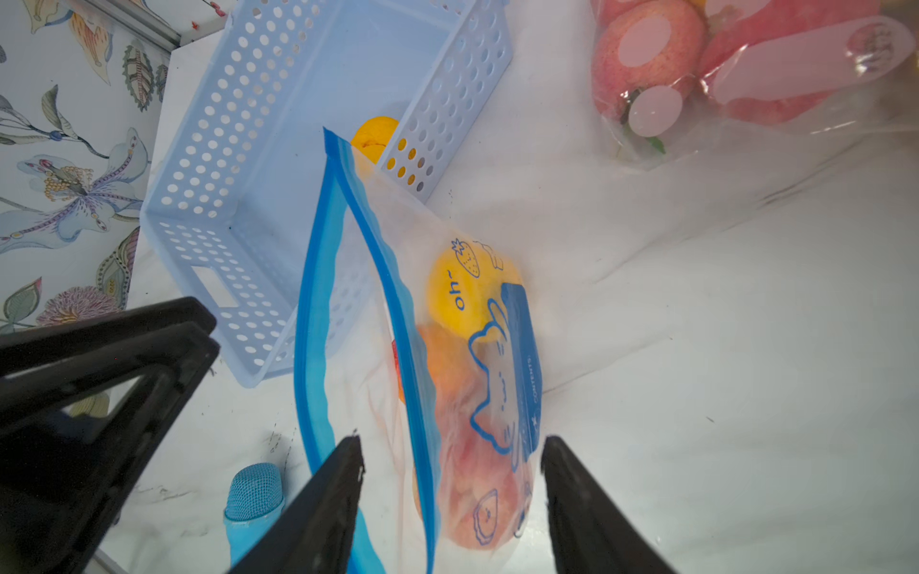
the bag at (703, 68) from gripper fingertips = 207 millimeters
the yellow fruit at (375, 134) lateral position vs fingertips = left by 60 millimeters
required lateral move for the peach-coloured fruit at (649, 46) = right
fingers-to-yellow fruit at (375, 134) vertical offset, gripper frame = up by 67 millimeters
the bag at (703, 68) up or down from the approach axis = up
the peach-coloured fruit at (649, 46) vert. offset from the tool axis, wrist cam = up by 114 millimeters
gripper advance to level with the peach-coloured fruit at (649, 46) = 147 millimeters
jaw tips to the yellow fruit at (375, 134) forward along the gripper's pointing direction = 209 millimeters
